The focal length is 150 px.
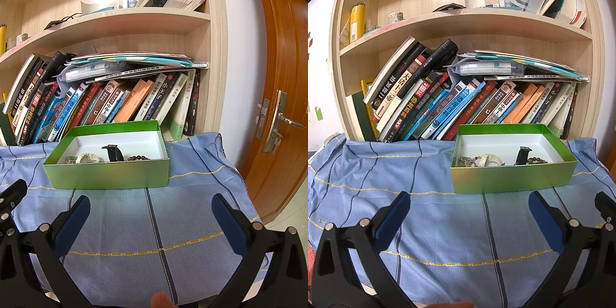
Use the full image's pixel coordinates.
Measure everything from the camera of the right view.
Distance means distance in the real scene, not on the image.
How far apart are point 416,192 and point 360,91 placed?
1.261 feet

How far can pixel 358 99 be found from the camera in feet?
1.202

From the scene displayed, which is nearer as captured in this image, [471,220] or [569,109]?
[471,220]

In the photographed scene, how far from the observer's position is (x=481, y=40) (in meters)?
0.426

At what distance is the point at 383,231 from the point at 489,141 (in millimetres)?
414

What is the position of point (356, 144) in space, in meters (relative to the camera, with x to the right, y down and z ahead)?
(-0.359, -0.029, 0.398)

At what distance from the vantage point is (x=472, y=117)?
1.402ft

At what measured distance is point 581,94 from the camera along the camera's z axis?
0.325m

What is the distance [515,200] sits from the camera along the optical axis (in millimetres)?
274

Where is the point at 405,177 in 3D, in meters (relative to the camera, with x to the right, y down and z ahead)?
(-0.147, 0.061, 0.360)

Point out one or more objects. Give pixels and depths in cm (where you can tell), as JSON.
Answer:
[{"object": "dark bead bracelet", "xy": [538, 161]}, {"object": "green box", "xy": [513, 177], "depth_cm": 26.9}, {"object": "white bracelet", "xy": [490, 160]}, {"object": "pale bead bracelet", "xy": [466, 161]}, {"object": "wooden bookshelf", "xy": [477, 24]}, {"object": "black watch strap", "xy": [523, 155], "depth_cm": 30.3}]

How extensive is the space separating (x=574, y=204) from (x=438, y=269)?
299 mm

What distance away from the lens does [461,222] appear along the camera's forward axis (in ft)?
0.810

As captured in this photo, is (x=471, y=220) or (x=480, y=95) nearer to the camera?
(x=471, y=220)

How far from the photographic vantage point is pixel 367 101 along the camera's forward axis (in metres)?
0.356

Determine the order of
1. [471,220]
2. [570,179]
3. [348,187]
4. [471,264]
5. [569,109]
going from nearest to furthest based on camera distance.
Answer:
[471,264]
[471,220]
[570,179]
[348,187]
[569,109]

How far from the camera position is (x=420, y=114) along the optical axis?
1.295 ft
